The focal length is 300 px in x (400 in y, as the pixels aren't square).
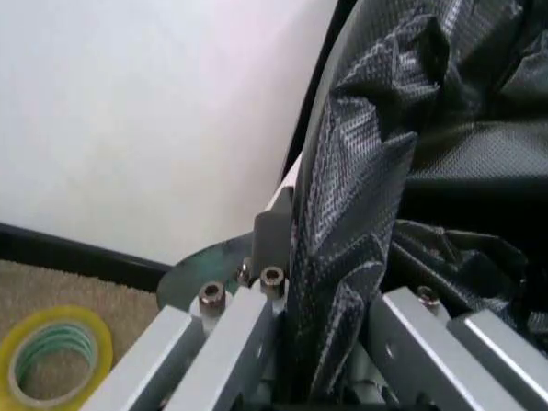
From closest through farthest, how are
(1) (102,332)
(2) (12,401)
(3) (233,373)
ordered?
1. (3) (233,373)
2. (2) (12,401)
3. (1) (102,332)

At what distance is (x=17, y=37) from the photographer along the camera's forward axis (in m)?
0.312

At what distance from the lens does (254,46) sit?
0.349 m

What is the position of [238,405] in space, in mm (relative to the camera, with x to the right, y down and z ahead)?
(-8, 34, 66)

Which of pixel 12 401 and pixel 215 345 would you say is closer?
pixel 215 345

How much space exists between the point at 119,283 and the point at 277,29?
37.9 centimetres

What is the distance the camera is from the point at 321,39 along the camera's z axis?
1.165 feet

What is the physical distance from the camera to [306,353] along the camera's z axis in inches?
3.33

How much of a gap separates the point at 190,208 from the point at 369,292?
38.7cm

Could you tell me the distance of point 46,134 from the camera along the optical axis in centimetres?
36.2

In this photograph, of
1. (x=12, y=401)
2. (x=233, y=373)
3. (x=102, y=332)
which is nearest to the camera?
(x=233, y=373)

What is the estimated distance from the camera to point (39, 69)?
32.9cm

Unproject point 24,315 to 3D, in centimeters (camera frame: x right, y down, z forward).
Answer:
(-34.1, 11.3, 40.0)

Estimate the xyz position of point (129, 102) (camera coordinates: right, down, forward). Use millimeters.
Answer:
(-176, -94, 359)

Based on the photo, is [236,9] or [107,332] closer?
[236,9]

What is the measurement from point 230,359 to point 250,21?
0.326 m

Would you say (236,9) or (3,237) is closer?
(236,9)

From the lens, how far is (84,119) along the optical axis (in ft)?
1.184

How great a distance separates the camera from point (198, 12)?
32.5 cm

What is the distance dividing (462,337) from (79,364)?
1.494ft

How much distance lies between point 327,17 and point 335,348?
329mm

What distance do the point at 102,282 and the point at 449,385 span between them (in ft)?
1.694

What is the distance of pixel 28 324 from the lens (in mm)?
361
